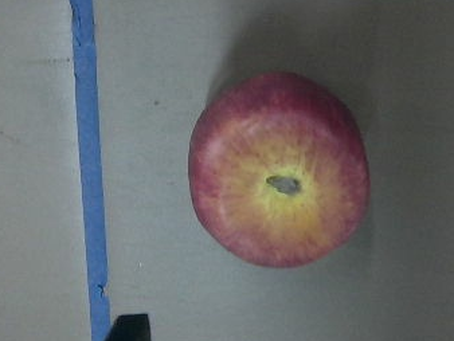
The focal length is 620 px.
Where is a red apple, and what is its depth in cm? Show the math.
Location: (277, 152)
Opposite edges: (278, 73), (278, 266)
Apparent size = 266 - 73 = 193 px
Actual size: about 7.7 cm
Distance = focal length * actual size / apparent size = 620 * 7.7 / 193 = 24.7 cm
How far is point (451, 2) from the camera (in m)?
0.272
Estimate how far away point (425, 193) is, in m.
0.300
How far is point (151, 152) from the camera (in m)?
0.290
